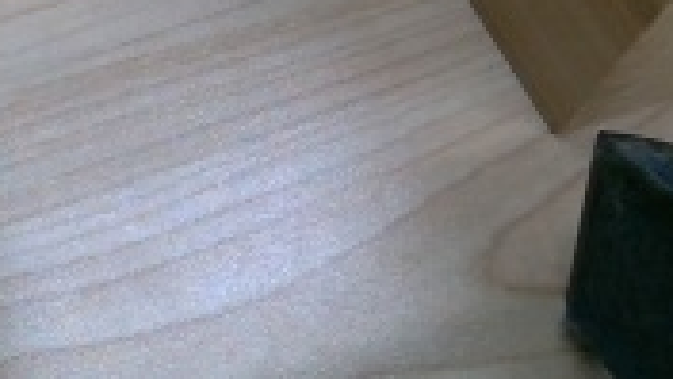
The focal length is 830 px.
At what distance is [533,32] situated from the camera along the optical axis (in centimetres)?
11.9

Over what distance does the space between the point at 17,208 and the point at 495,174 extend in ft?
0.21

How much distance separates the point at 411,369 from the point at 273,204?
2.6 centimetres

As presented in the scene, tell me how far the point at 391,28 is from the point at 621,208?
0.05 metres

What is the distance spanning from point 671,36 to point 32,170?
3.16 inches

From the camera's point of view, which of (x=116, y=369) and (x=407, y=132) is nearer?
(x=116, y=369)

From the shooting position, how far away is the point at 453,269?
10.9 centimetres

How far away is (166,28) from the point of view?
11.7cm

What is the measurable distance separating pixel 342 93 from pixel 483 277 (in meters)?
0.03

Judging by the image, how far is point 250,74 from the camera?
0.12 meters

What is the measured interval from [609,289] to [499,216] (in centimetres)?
2.4

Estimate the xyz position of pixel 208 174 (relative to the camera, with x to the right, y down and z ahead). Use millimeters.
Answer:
(-17, -2, 109)

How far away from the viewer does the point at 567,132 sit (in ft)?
0.40

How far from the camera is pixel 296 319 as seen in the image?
10.2cm

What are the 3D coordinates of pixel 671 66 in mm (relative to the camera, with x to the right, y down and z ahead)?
(42, -16, 116)

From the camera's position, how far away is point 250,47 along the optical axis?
0.12 m

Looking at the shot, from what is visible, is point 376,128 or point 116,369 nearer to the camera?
point 116,369

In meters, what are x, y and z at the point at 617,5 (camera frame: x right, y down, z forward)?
(0.032, -0.022, 0.106)

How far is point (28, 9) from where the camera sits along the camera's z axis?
0.376 feet

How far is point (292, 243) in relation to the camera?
0.350 feet
